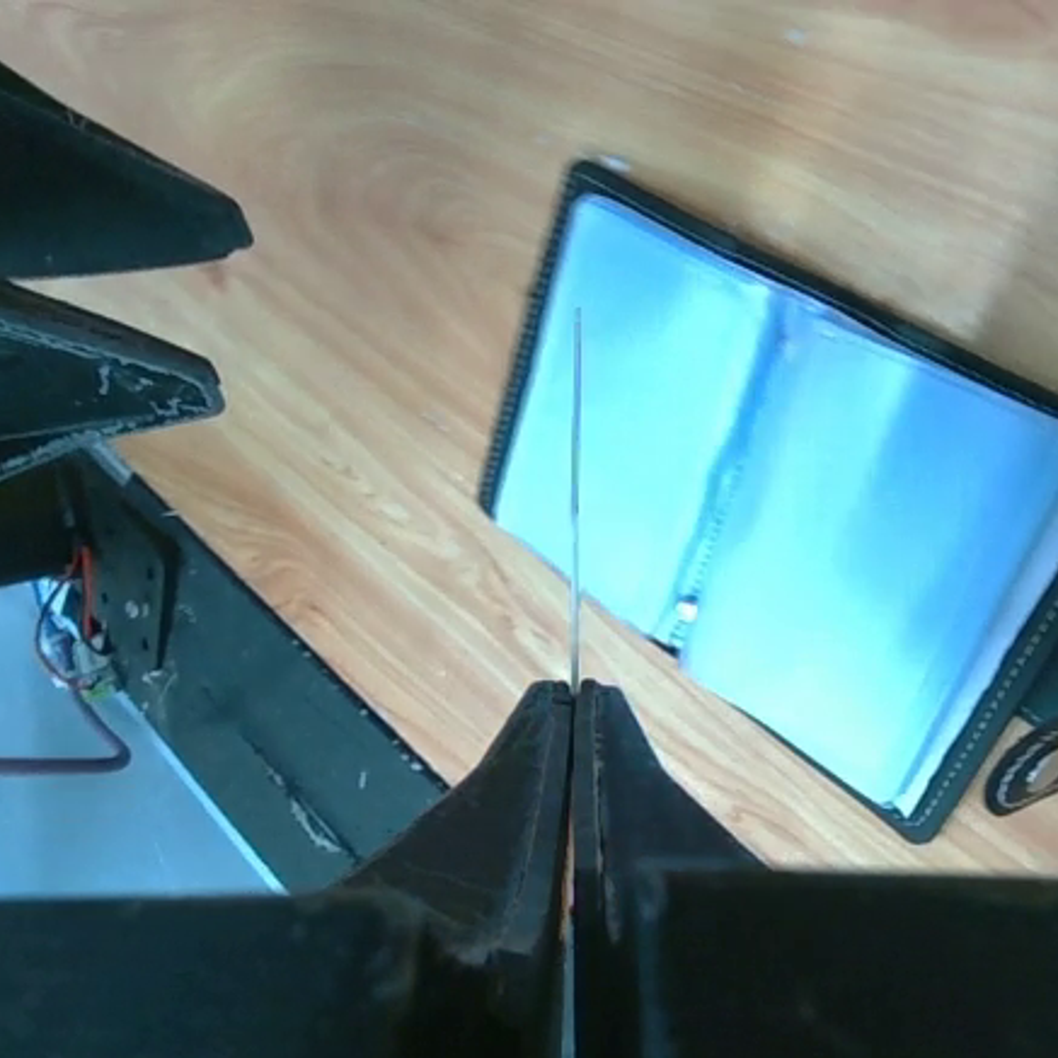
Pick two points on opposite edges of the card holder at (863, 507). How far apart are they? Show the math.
Actual size ≈ 9.9 cm
Edge pixels: (722, 694), (907, 324)
Apparent size = sqrt((907 - 722)^2 + (694 - 324)^2) = 414 px
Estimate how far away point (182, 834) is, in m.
0.522
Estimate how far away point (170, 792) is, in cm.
51.9
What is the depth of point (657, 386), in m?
0.253
